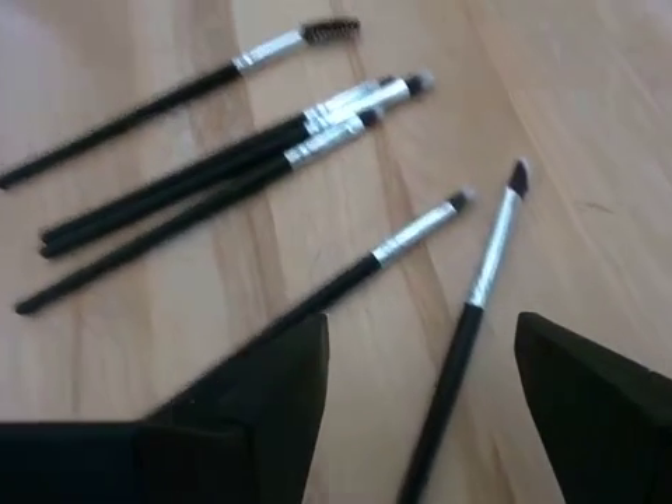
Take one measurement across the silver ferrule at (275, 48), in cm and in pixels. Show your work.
True size ≈ 3.0 cm
Opposite edges: (236, 66), (302, 36)
Size in pixels = √((302 - 236)² + (66 - 36)²) = 72 px
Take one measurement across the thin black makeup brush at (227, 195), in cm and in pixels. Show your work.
True size ≈ 14.4 cm
Opposite edges: (17, 311), (381, 112)
Size in pixels = √((381 - 17)² + (311 - 112)²) = 415 px
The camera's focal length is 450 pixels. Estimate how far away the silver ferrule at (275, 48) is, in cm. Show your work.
Depth = focal length · true size / size in pixels = 450 · 3.0 / 72 = 18.8 cm
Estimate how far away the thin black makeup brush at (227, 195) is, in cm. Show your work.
Depth = focal length · true size / size in pixels = 450 · 14.4 / 415 = 15.6 cm
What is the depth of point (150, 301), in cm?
15.0
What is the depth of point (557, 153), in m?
0.153
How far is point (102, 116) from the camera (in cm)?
18.5
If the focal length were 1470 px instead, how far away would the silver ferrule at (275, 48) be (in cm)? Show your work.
Depth = focal length · true size / size in pixels = 1470 · 3.0 / 72 = 61.2 cm
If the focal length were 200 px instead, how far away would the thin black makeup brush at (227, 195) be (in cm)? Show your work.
Depth = focal length · true size / size in pixels = 200 · 14.4 / 415 = 6.9 cm
